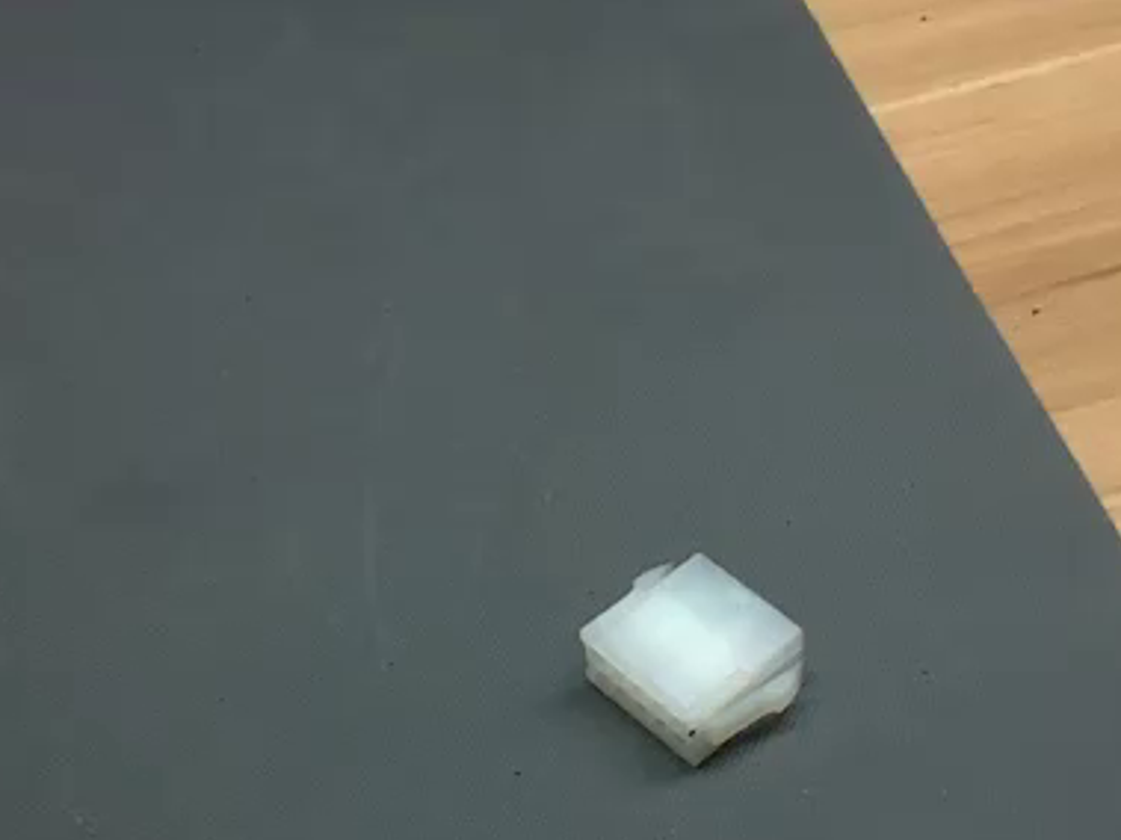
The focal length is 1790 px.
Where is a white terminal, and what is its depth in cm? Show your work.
Position in the image: (696, 652)
Opposite edges: (624, 597), (768, 715)
Size in pixels = sqrt((768 - 624)^2 + (715 - 597)^2) = 186 px
True size: about 2.8 cm
Distance from the camera = focal length * true size / size in pixels = 1790 * 2.8 / 186 = 26.9 cm
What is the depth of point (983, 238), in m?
0.329
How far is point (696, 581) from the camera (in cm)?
27.2
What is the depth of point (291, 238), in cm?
35.1
